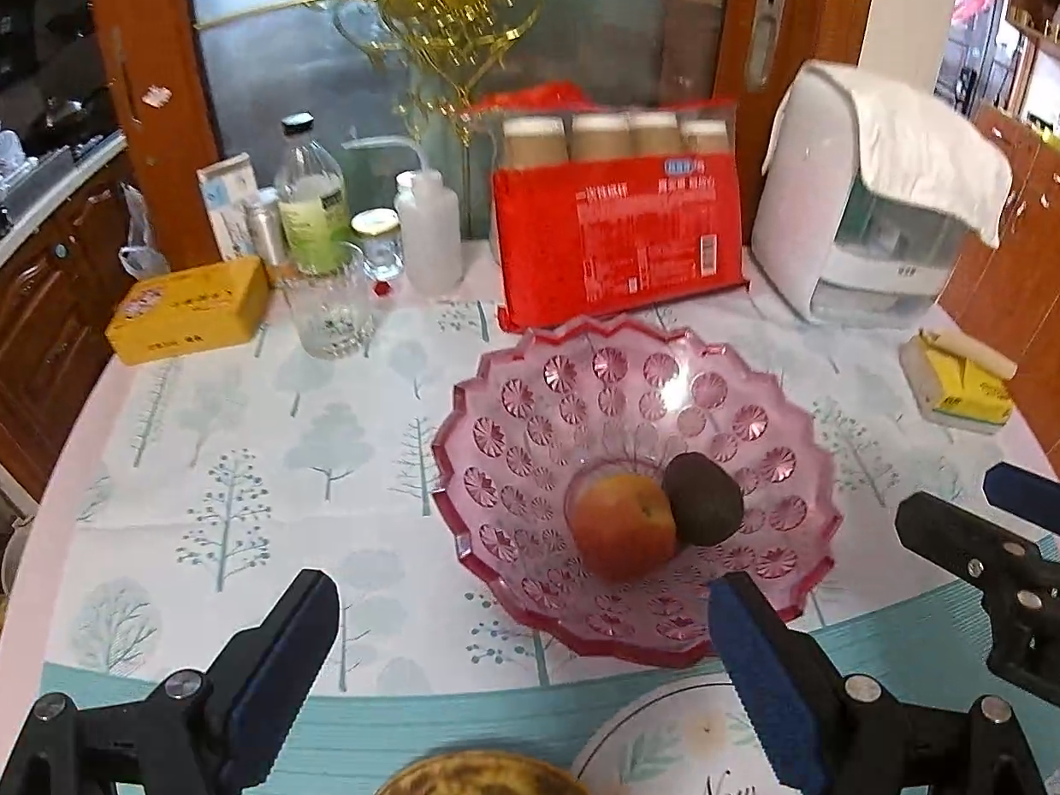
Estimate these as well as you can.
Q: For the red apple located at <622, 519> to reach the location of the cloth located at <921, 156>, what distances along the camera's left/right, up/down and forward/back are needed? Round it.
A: Right 34 cm, then up 33 cm, then forward 4 cm.
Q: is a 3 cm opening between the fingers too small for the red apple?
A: Yes.
